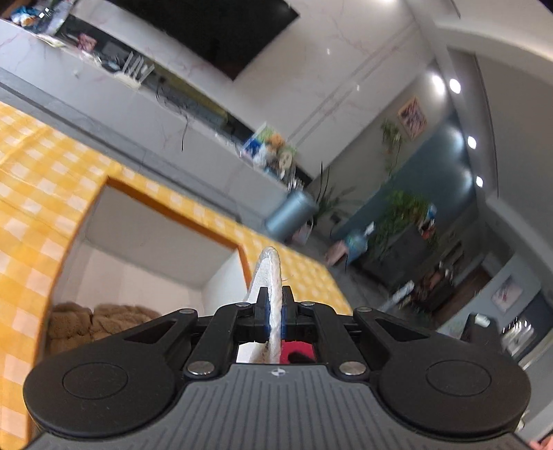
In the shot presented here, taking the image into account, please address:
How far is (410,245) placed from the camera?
301.6 centimetres

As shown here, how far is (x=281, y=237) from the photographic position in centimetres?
195.3

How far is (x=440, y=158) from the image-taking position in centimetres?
259.3

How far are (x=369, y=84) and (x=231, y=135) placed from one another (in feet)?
3.980

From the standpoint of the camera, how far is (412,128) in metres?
2.222

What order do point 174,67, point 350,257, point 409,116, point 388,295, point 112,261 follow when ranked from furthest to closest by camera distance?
point 388,295, point 350,257, point 409,116, point 174,67, point 112,261

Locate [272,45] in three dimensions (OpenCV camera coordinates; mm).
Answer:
(-31, -1255, 1433)

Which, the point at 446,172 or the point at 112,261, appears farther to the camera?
the point at 446,172

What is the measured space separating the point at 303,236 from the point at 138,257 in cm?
186.4

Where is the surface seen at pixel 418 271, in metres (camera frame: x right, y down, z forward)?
(2.360, 0.675, 3.850)

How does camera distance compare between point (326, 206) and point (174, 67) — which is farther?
point (326, 206)

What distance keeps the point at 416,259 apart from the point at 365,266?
1007 mm

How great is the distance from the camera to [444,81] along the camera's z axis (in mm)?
1928

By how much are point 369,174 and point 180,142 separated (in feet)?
5.936

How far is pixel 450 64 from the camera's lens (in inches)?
62.73

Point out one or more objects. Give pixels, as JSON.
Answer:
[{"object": "counter", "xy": [31, 180]}]

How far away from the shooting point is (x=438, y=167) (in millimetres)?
2673

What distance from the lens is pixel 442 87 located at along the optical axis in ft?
6.433
